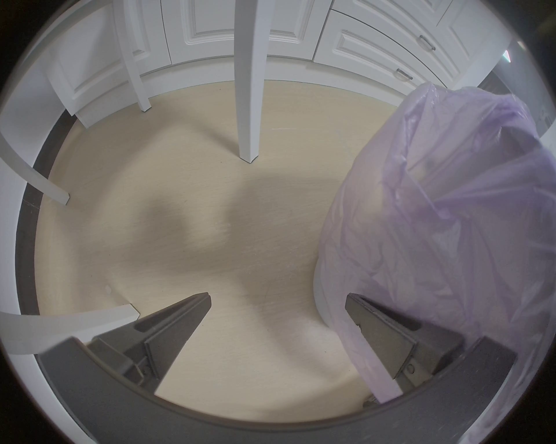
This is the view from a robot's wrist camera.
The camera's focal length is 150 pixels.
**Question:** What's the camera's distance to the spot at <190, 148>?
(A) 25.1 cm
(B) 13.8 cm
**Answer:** (A) 25.1 cm

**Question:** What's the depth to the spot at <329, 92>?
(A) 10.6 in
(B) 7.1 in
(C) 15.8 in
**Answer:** (C) 15.8 in

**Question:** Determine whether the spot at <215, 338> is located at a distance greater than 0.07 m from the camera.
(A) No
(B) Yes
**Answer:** (B) Yes

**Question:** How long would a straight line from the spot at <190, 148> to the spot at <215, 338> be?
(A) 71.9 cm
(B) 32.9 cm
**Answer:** (B) 32.9 cm

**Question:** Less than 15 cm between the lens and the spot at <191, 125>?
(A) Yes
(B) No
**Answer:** (B) No

